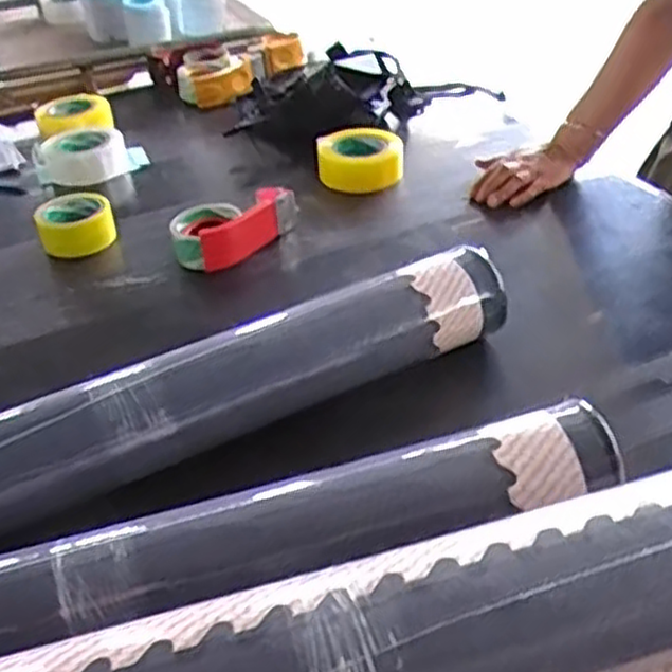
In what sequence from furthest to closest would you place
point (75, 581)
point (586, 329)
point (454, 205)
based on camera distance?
point (454, 205)
point (586, 329)
point (75, 581)

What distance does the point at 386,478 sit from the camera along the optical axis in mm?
590

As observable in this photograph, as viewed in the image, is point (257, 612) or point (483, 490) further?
point (483, 490)

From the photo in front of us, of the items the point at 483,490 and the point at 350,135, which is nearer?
the point at 483,490

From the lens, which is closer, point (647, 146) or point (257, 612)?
point (257, 612)

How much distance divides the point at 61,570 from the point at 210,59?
3.810ft

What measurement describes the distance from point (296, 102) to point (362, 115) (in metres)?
0.113

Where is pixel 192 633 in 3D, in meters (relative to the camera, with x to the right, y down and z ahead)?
(-0.072, 0.148, 0.402)

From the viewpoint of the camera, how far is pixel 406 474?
59.1cm

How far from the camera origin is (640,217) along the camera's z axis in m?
1.093

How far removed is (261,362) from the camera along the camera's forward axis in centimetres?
74.6

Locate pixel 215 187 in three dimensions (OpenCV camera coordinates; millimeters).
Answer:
(-192, -236, 1290)

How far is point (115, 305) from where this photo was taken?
3.207 ft

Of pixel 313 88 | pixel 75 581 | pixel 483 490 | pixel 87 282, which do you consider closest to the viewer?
pixel 75 581

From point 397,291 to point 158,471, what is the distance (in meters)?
0.284

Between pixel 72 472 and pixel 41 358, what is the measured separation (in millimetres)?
266

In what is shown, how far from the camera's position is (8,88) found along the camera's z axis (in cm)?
141.6

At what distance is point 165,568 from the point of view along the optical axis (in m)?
0.561

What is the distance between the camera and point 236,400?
2.407 ft

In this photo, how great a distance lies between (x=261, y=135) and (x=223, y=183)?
97 millimetres

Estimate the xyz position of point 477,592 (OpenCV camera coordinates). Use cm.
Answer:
(7.3, 13.2, 41.8)

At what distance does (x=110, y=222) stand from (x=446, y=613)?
0.776 m

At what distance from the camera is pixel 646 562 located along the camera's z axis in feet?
1.412
